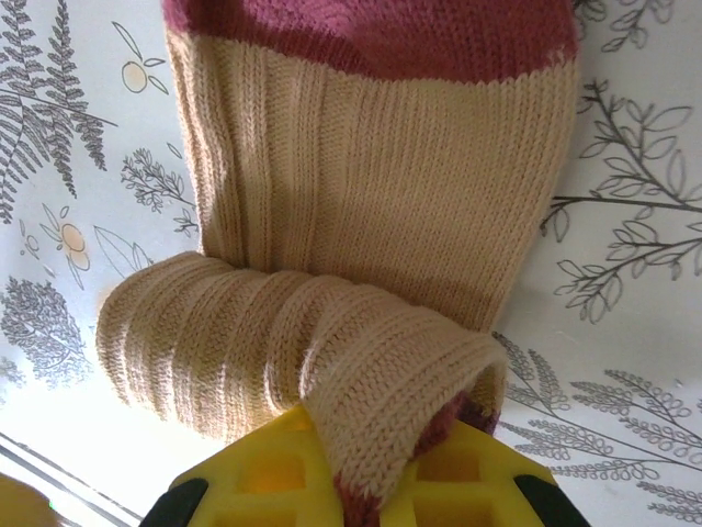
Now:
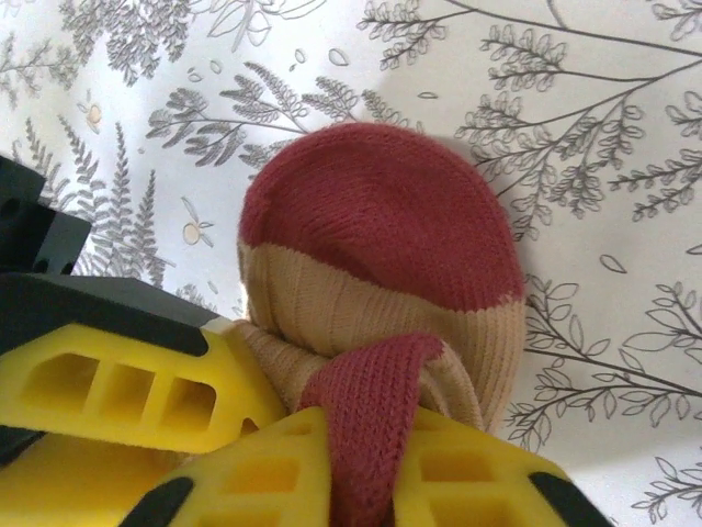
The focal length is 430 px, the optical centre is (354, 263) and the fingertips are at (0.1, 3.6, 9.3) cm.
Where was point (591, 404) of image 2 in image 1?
[679, 260]
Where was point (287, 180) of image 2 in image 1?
out of view
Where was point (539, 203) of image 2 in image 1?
out of view
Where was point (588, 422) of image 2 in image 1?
[670, 281]
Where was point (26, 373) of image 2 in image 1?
out of view
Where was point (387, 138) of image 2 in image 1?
out of view
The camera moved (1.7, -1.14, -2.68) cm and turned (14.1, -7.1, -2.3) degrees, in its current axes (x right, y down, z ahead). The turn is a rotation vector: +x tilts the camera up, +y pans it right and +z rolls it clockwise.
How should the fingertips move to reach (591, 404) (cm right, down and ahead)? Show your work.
Same point in image 1: (679, 260)
Lens distortion: small
Corrected for the turn = (679, 260) rotated by (-14.1, 7.1, 2.3) degrees = (784, 390)
Shift in x = 784 − 591 = 193 px
Pixels from centre = 784 − 354 = 430 px
Depth = (focal length × move right − pixels from centre × move ahead) ÷ shift = (430 × 1.7 − 430 × (-2.68)) ÷ 193 = (731 − (-1152.4)) ÷ 193 = 1883.4 ÷ 193 = 9.8 cm
Right of the camera = (x − centre x) × depth ÷ focal length = (591 − 354) × 9.8 ÷ 430 = 5.4 cm
Down from the camera = (y − centre y) × depth ÷ focal length = (404 − 263) × 9.8 ÷ 430 = 3.2 cm
Offset = (right, down, depth) − fingertips = (5.4, 3.2, 9.8) − (0.1, 3.6, 9.3) = (5.3, -0.4, 0.5) cm
Would closing now pinch that exact spot? no
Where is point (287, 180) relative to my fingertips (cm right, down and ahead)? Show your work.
Same point in image 1: out of view, so can't triangulate
Depth by eye ≈ 10.9 cm
Right of the camera = (x − centre x) × depth ÷ focal length = (287 − 354) × 10.9 ÷ 430 = -1.7 cm
Down from the camera = (y − centre y) × depth ÷ focal length = (180 − 263) × 10.9 ÷ 430 = -2.1 cm
Offset = (right, down, depth) − fingertips = (-1.7, -2.1, 10.9) − (0.1, 3.6, 9.3) = (-1.8, -5.7, 1.6) cm
Would closing now pinch that exact spot? no
